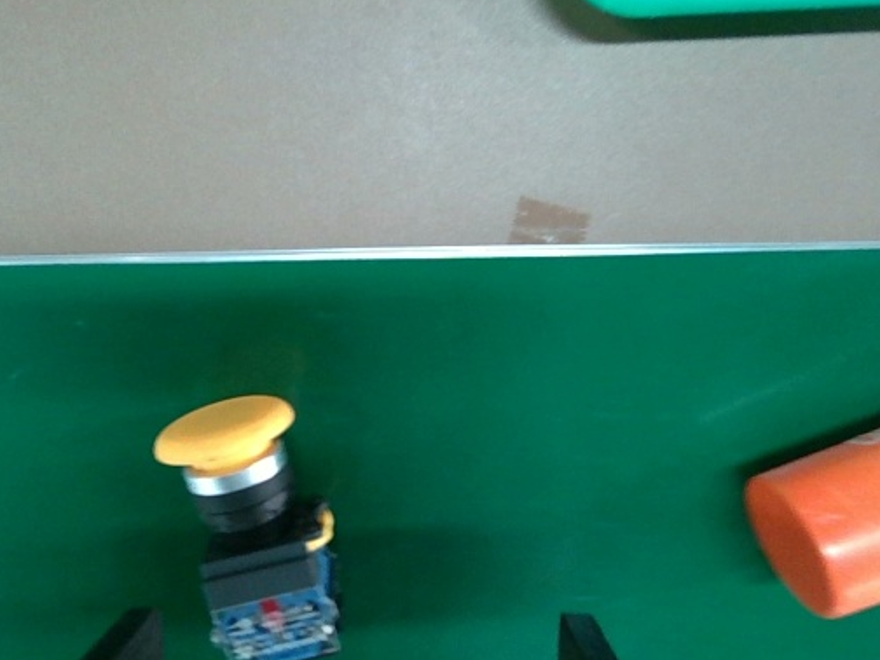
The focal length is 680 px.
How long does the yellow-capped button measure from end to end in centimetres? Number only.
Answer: 4.0
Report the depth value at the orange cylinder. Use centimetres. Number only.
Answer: 19.0
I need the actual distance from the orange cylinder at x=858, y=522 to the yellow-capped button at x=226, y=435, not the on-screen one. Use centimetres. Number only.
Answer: 18.0
